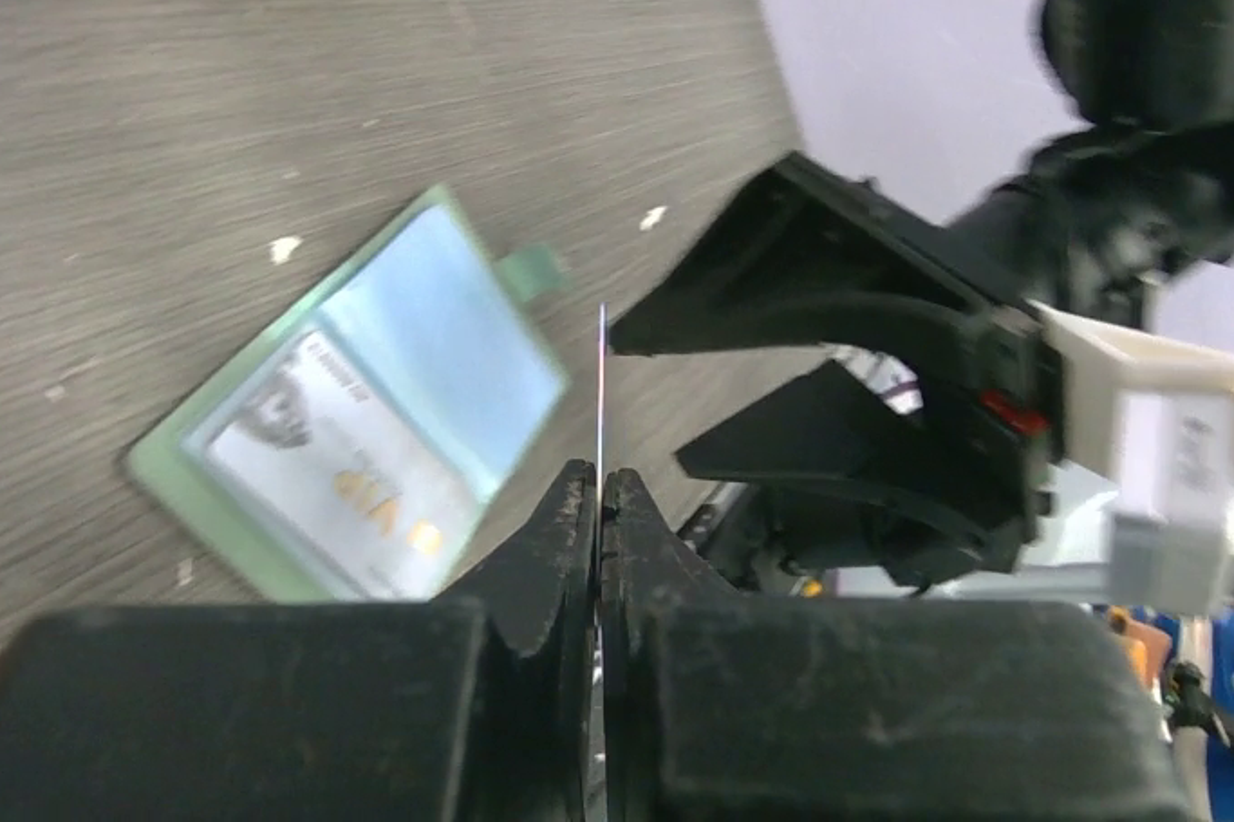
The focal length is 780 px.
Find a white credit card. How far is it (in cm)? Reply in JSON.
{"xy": [318, 450], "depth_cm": 24.8}
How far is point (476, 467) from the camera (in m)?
0.297
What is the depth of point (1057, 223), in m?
0.228
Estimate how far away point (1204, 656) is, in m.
1.196
